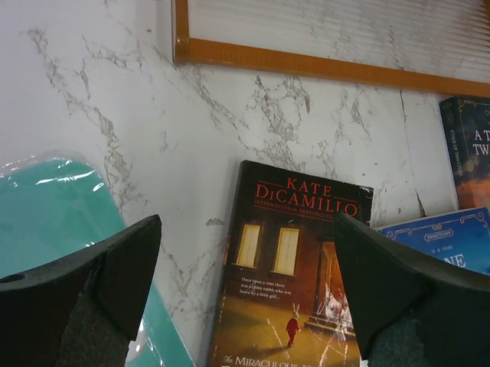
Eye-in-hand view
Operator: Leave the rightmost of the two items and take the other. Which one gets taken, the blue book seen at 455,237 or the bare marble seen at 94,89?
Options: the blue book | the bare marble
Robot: the bare marble
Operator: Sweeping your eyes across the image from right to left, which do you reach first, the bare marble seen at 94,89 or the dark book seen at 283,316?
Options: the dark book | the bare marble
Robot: the dark book
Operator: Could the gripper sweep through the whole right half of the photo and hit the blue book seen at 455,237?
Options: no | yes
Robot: yes
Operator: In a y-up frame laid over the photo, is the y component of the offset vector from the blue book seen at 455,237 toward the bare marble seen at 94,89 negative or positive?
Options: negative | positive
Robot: positive
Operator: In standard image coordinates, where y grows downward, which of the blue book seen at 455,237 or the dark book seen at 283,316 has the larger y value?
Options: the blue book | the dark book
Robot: the dark book
